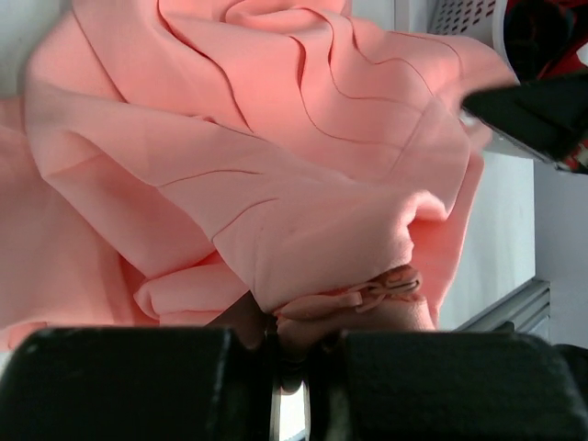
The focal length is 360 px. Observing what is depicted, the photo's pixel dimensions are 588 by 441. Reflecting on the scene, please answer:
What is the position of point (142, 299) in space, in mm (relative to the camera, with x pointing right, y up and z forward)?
(-84, -47, 199)

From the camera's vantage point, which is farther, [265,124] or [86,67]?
[265,124]

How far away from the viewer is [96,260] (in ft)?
0.652

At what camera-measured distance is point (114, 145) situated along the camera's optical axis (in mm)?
183

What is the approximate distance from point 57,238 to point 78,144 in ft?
0.166

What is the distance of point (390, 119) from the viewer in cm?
25.9

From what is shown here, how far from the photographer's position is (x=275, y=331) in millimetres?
78

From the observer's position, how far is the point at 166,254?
20.0 centimetres

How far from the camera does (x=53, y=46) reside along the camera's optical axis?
0.190m

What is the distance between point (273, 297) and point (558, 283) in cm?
84.7

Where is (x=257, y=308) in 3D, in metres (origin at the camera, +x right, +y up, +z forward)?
(-0.009, -0.023, 0.091)

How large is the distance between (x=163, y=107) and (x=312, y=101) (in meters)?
0.105

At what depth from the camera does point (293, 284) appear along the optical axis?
88 millimetres

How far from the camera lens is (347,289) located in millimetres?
85

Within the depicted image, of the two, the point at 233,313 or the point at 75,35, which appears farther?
the point at 75,35

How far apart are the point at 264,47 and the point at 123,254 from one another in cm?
16.0

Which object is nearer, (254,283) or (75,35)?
(254,283)
